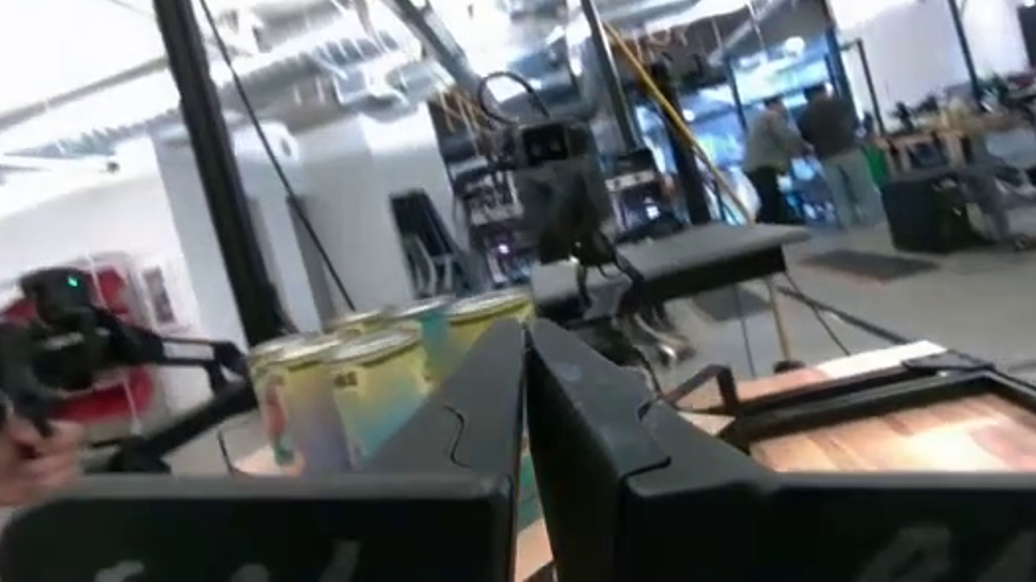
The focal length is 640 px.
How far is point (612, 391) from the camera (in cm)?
7.6
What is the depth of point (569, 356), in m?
0.09
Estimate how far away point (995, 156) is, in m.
4.30
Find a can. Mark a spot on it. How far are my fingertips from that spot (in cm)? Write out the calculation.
Where the fingertips would meet: pixel (527, 340), depth ≈ 10.9 cm
Can: pixel (377, 363), depth ≈ 39.6 cm
Forward = object depth - fingertip depth = 39.6 - 10.9 = 28.7 cm
Right of the fingertips ≈ -6.5 cm
Down from the fingertips ≈ 6.3 cm
Total distance = √(forward² + right² + down²) = √(28.7² + (-6.5)² + 6.3²) = 30.1 cm
